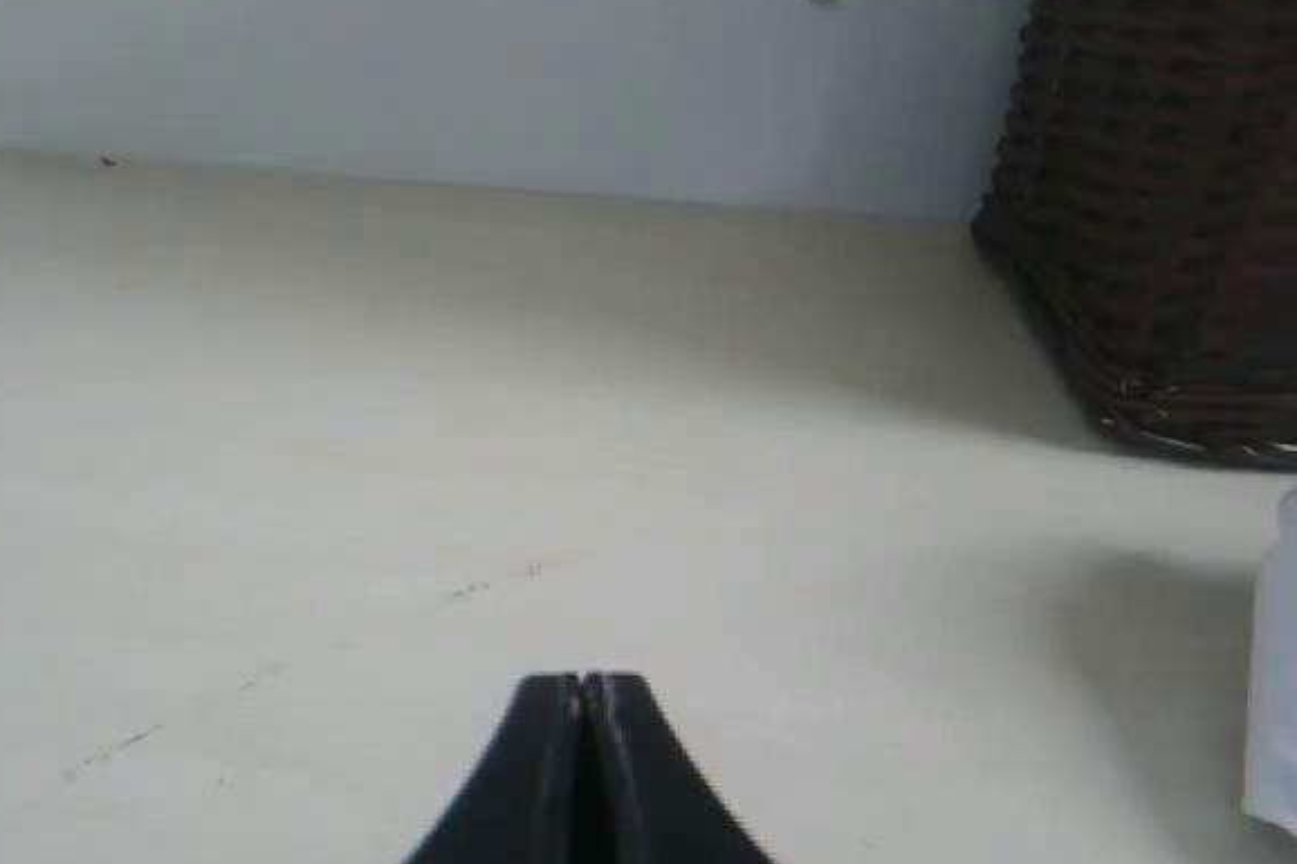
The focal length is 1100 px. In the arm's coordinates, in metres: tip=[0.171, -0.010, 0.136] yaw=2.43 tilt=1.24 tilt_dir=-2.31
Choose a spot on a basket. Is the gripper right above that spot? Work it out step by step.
Basket: pixel (1174, 196)
Where the gripper would land: below the image
Error right in the image ≈ 0.250 m
Error up in the image ≈ 0.346 m
Image right, in the arm's axes = (cos(yaw), sin(yaw)) = (cos(2.43), sin(2.43)) = (-0.757, 0.653)
Image up, in the arm's axes = (-sin(yaw), cos(yaw)) = (-0.653, -0.757)
Move = error right × image right + error up × image up = 0.250 × (-0.757, 0.653) + 0.346 × (-0.653, -0.757) = (-0.415, -0.099) m
Target = tip + move = (0.171, -0.010) + (-0.415, -0.099) = (-0.244, -0.109) m
Distance to move = √((-0.415)² + (-0.099)²) = 0.427 m
Lined up (within 0.02 m)? 0.427 ≥ 0.02, so no
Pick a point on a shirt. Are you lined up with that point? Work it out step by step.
Shirt: pixel (1275, 647)
Where the gripper would land: below the image
Error right in the image ≈ 0.224 m
Error up in the image ≈ 0.154 m
Image right, in the arm's axes = (cos(yaw), sin(yaw)) = (cos(2.43), sin(2.43)) = (-0.757, 0.653)
Image up, in the arm's axes = (-sin(yaw), cos(yaw)) = (-0.653, -0.757)
Move = error right × image right + error up × image up = 0.224 × (-0.757, 0.653) + 0.154 × (-0.653, -0.757) = (-0.270, 0.030) m
Target = tip + move = (0.171, -0.010) + (-0.270, 0.030) = (-0.099, 0.020) m
Distance to move = √((-0.270)² + 0.030²) = 0.272 m
Lined up (within 0.02 m)? 0.272 ≥ 0.02, so no
